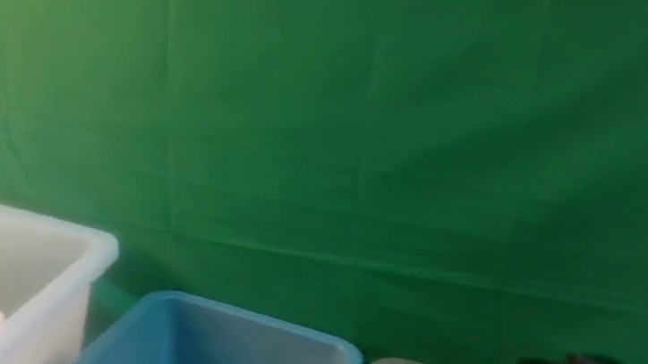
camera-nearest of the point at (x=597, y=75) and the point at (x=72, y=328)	point at (x=597, y=75)
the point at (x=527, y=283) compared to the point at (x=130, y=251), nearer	point at (x=527, y=283)
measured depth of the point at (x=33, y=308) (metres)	0.679
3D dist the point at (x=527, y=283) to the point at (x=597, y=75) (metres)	0.184
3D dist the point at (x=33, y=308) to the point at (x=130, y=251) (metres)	0.160
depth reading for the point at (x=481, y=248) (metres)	0.706
